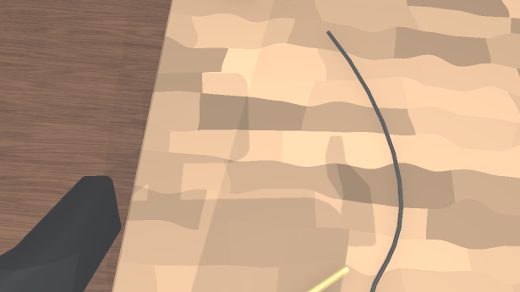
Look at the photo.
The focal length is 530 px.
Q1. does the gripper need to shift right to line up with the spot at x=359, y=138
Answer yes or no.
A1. yes

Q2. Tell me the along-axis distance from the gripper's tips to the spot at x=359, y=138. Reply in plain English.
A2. In the gripper's forward direction, the gap from the tips to the spot at x=359, y=138 measures 11.1 inches.

